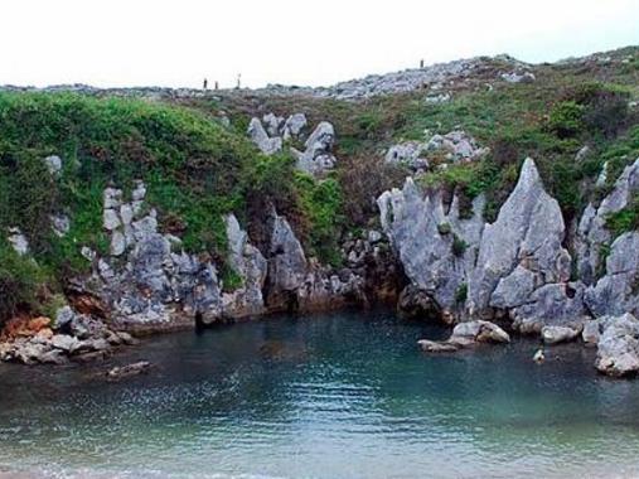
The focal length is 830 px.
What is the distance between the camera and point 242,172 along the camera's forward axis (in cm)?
5628

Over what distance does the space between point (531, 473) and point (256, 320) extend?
96.1 ft

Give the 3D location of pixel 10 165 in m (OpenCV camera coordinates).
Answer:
(-18.01, -4.30, 48.28)

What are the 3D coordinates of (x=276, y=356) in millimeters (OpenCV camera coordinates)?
(-2110, 5730, 40799)

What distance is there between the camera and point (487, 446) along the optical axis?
26.7 m

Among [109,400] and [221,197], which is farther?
[221,197]

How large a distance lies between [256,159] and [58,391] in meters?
27.3

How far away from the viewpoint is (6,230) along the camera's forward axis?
45757 mm

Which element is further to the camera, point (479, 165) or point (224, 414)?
point (479, 165)

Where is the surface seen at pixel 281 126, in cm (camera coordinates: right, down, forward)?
(-353, -1052, 7741)

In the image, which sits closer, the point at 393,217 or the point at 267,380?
the point at 267,380

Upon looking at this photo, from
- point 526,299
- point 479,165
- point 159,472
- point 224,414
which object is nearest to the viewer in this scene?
point 159,472

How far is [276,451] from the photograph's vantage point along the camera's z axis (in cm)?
2641

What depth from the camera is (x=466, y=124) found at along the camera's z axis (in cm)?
7265

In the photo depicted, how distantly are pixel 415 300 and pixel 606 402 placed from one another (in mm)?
21973

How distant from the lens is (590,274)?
46230 mm

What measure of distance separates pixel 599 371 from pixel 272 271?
24843 millimetres

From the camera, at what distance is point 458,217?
52.5m

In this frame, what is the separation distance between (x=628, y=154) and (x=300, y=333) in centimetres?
2196

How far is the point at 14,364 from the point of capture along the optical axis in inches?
1509

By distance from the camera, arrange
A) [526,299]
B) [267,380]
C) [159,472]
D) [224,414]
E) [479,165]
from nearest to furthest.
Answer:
[159,472], [224,414], [267,380], [526,299], [479,165]

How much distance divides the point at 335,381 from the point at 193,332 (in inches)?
583

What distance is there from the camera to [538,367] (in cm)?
3766
